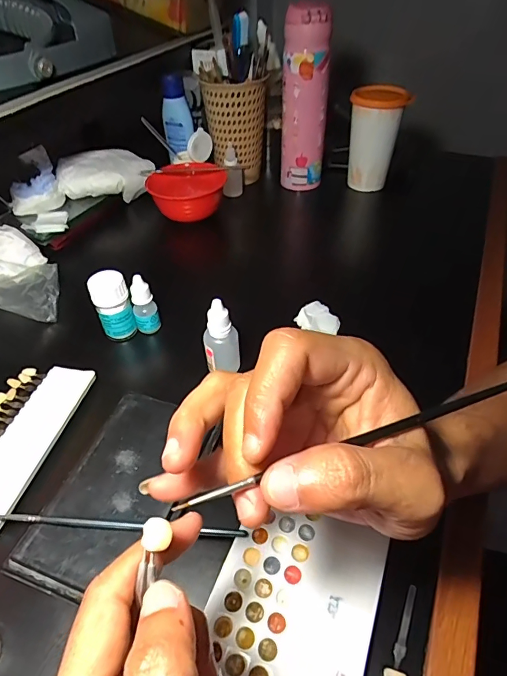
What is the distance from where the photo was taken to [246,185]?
0.670m

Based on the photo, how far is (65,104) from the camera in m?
0.655

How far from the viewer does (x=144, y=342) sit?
441 millimetres

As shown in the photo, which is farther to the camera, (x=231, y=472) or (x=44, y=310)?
(x=44, y=310)

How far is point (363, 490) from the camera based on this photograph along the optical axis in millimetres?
145

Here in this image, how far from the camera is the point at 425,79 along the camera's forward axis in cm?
75.6

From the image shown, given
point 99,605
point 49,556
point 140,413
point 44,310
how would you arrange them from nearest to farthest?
point 99,605
point 49,556
point 140,413
point 44,310

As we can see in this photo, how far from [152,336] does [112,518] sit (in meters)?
0.201

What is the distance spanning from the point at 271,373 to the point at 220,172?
49.0 cm

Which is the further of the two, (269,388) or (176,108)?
(176,108)

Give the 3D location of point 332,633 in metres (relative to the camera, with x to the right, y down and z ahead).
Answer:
(0.044, 0.167, 0.238)

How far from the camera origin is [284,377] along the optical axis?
16.0 centimetres

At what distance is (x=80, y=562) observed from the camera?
0.266 m

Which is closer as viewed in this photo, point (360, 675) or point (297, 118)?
point (360, 675)

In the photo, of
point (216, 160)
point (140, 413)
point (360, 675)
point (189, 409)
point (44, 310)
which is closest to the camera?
point (189, 409)

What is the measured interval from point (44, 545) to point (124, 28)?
713 millimetres

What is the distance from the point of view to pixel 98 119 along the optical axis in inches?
26.07

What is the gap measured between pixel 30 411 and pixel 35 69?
35.0 centimetres

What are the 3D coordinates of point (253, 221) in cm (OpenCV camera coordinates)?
(-0.1, -19.5, 71.5)

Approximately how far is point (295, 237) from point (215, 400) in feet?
1.927

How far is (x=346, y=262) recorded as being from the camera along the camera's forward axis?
0.745 m

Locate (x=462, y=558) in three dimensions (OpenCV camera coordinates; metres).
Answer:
(0.130, 0.138, 0.267)

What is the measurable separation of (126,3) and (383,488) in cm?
75.5
